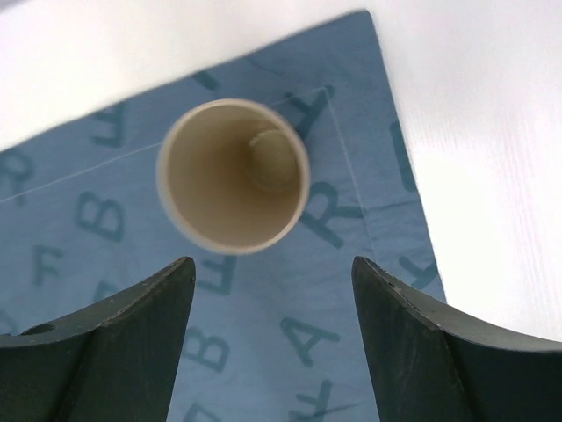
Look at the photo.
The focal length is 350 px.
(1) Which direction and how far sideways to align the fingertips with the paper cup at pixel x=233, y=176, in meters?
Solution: left by 0.036 m
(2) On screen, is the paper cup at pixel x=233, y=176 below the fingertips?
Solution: no
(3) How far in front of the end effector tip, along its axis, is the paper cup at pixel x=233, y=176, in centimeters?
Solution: 12.8 cm
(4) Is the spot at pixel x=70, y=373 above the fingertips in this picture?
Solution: no
